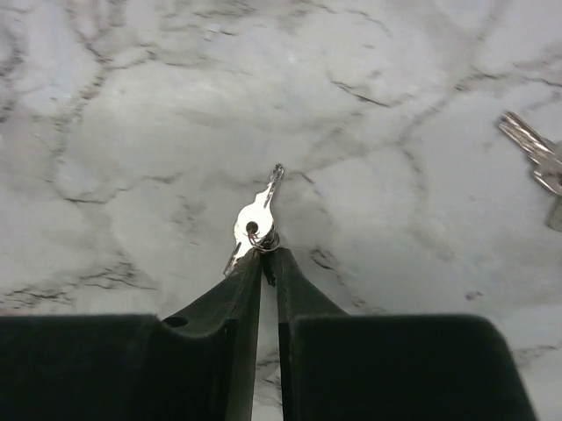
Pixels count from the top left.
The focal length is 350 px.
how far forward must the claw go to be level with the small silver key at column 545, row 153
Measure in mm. Roughly 24 millimeters.
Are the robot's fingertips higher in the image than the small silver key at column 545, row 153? No.
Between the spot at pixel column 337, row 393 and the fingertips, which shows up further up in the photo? In the photo, the fingertips appear further up.
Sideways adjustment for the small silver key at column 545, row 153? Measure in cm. My estimate is 11 centimeters right.
